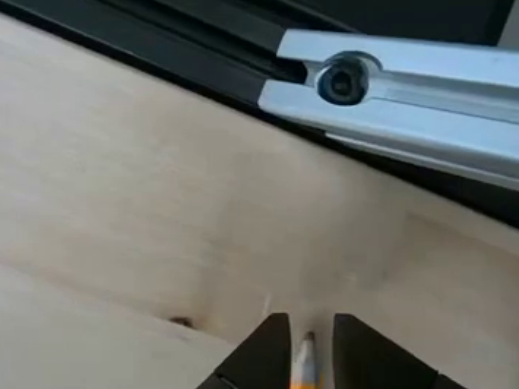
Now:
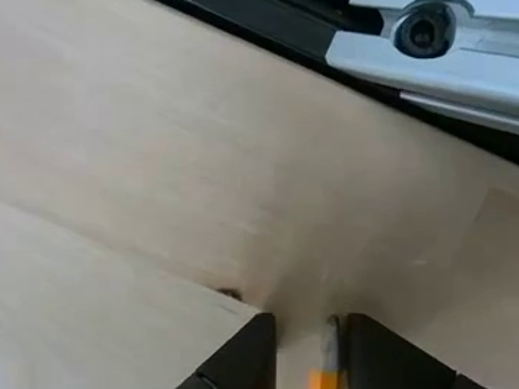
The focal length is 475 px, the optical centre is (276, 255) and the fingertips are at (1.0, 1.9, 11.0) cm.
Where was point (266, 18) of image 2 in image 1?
[196, 65]
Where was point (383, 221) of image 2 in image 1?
[317, 246]
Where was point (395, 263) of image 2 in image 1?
[330, 285]
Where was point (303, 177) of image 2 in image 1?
[243, 210]
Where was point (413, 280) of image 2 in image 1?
[347, 298]
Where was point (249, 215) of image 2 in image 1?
[197, 249]
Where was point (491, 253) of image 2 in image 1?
[413, 269]
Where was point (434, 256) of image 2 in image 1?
[365, 275]
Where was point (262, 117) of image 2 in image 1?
[203, 157]
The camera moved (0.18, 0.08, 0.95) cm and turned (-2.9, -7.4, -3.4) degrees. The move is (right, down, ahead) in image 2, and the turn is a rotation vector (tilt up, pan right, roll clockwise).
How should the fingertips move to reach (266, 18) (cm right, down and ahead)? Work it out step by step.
Match in image 1: (196, 65)
Lens distortion: too large to triangulate
Depth ~ 9.5 cm
Right of the camera = (x - centre x) * depth / focal length = (266 - 276) * 9.5 / 475 = -0.2 cm
Down from the camera = (y - centre y) * depth / focal length = (18 - 255) * 9.5 / 475 = -4.7 cm
Offset = (right, down, depth) - fingertips = (-0.2, -4.7, 9.5) - (1.0, 1.9, 11.0) = (-1.2, -6.6, -1.5) cm
Between the fingers? no
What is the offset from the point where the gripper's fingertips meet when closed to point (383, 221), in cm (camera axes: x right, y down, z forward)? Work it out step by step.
Match in image 1: (317, 246)
Lens distortion: small
Without the rotation = (317, 246) rotated by (2.9, 7.4, 3.4) degrees = (381, 226)
Disparity in y = 226 - 221 = 5 px, too small to triangulate
Depth ~ 10.5 cm
Right of the camera = (x - centre x) * depth / focal length = (383 - 276) * 10.5 / 475 = 2.4 cm
Down from the camera = (y - centre y) * depth / focal length = (221 - 255) * 10.5 / 475 = -0.8 cm
Offset = (right, down, depth) - fingertips = (2.4, -0.8, 10.5) - (1.0, 1.9, 11.0) = (1.4, -2.7, -0.5) cm
Between the fingers? no
